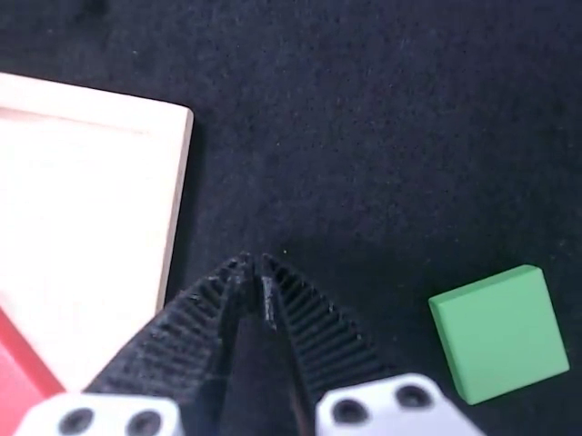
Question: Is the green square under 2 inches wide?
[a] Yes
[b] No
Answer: [a] Yes

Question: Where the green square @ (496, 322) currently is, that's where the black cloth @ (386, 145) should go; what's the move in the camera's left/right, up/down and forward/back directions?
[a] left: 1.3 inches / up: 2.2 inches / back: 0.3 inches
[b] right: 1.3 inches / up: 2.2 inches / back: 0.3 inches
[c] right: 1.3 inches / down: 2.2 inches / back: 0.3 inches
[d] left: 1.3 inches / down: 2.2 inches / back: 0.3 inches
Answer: [c] right: 1.3 inches / down: 2.2 inches / back: 0.3 inches

